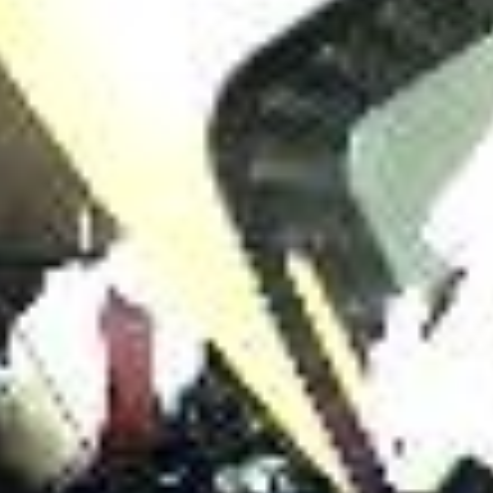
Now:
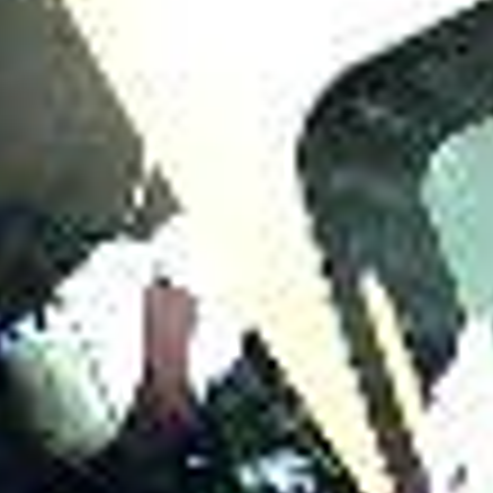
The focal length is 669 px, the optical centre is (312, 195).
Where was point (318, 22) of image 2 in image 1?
[223, 17]
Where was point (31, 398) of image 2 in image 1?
[0, 435]
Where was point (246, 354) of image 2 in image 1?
[208, 364]
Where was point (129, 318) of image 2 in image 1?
[89, 343]
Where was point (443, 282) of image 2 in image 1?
[372, 259]
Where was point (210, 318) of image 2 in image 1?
[166, 331]
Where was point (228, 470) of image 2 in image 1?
[206, 481]
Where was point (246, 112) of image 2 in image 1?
[167, 119]
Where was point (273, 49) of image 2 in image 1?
[186, 54]
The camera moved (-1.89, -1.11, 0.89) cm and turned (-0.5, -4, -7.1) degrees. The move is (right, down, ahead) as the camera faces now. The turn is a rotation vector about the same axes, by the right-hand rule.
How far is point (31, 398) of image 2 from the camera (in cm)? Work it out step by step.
Match in image 1: (0, 435)
Lens distortion: too large to triangulate
Estimated depth ≈ 120.4 cm
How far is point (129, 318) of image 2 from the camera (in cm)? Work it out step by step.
Match in image 1: (89, 343)
Lens distortion: too large to triangulate
Estimated depth ≈ 112.0 cm
